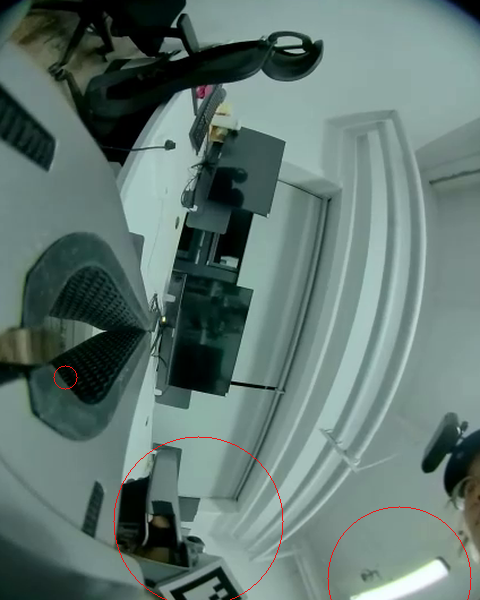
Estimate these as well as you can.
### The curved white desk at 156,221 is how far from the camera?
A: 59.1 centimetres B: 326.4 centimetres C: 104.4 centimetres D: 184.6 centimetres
A

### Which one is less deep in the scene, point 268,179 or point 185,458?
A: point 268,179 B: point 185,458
A

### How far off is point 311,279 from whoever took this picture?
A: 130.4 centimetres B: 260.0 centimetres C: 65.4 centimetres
A

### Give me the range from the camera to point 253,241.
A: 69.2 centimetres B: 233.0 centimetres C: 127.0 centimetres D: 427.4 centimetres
C

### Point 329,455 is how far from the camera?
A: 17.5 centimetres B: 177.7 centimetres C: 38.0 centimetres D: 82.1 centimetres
D

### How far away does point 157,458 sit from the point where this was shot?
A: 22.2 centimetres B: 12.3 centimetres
B

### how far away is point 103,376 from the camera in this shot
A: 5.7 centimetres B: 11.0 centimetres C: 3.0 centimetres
A

